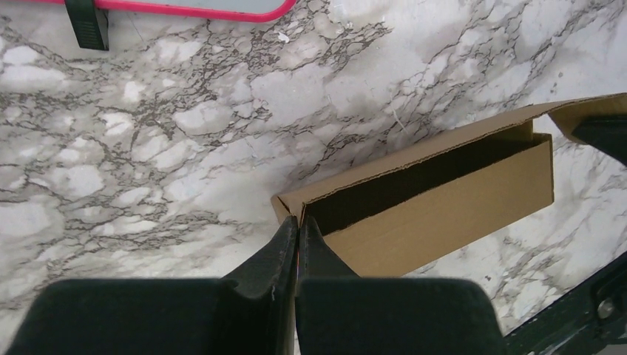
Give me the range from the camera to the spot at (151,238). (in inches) ~9.3 inches
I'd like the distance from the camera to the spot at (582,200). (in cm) ~38.4 centimeters
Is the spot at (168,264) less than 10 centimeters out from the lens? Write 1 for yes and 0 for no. 0
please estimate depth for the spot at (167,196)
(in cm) ~23.4 centimeters
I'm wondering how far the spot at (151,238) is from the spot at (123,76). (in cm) ~11.5 centimeters
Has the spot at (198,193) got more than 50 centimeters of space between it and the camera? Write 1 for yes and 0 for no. 0
